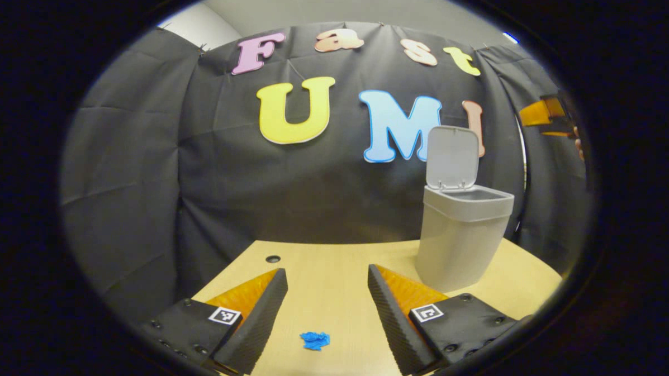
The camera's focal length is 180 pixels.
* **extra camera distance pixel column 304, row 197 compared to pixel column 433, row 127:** 279 mm.
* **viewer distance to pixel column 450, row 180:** 488 mm.
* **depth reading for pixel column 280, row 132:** 684 mm.
